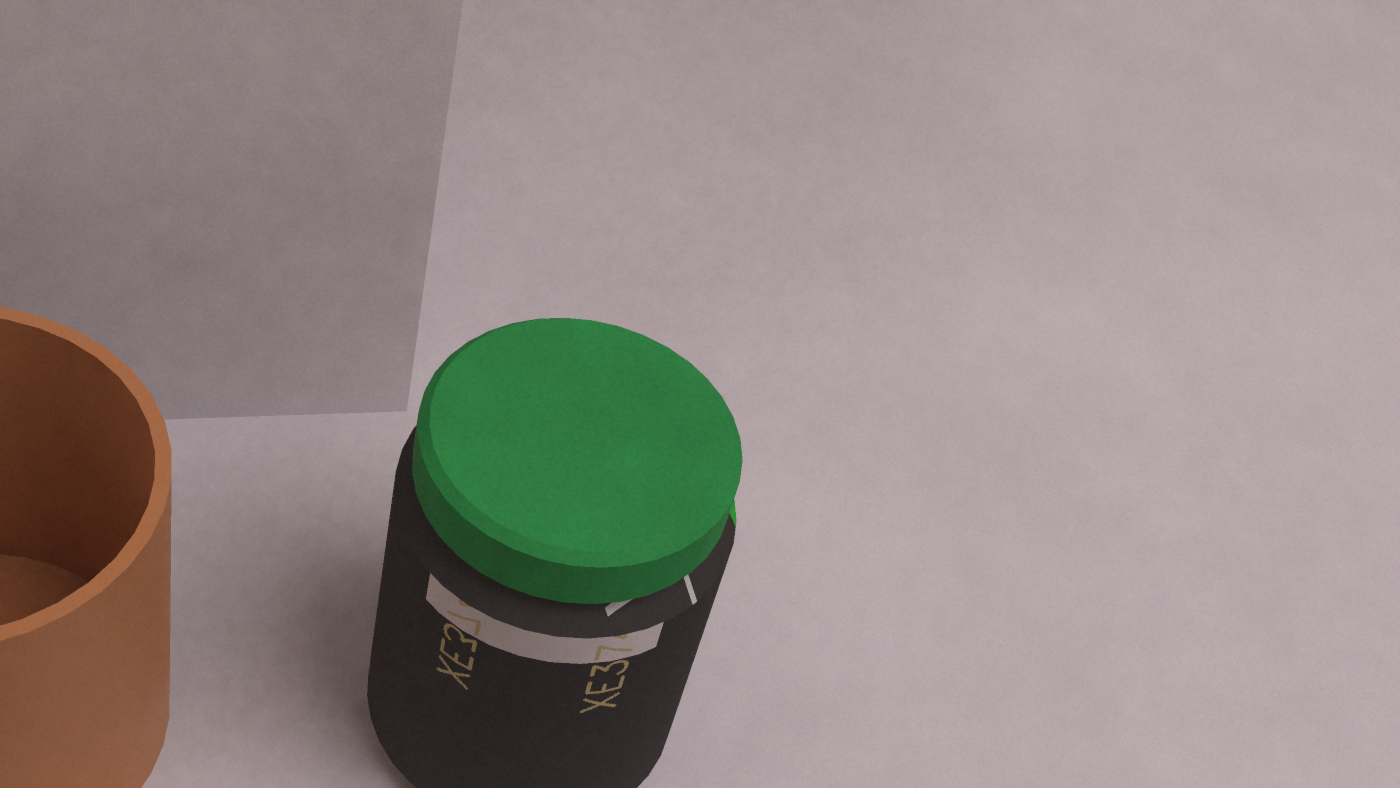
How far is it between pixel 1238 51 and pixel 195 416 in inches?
14.96

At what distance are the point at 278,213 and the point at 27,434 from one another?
0.071 metres

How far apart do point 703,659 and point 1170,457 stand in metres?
0.153

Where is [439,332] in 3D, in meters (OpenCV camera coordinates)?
(-0.067, -0.016, 0.512)

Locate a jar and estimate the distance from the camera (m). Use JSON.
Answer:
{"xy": [550, 559], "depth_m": 0.353}

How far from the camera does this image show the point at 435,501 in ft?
1.188

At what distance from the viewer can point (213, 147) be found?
416 mm

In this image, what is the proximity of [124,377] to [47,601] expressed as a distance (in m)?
0.077

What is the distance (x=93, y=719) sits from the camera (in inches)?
14.61

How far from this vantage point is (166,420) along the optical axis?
47.6cm

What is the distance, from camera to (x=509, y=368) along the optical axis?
0.379 metres

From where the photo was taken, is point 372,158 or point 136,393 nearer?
point 136,393

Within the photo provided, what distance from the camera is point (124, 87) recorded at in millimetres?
400

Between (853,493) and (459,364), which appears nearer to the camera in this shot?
(459,364)

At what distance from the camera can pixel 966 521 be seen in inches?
19.87

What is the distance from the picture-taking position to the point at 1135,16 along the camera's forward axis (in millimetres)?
674

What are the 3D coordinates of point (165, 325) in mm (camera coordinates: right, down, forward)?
(-121, -16, 452)
